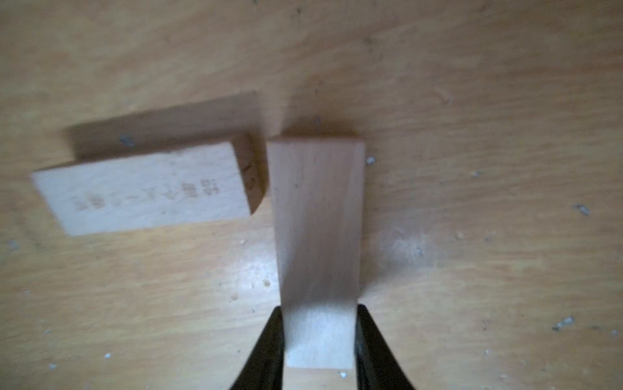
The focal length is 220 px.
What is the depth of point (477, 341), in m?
0.103
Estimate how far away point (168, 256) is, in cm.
10.0
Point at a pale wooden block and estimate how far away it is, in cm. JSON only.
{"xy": [198, 183], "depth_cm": 7.3}
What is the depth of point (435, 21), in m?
0.062
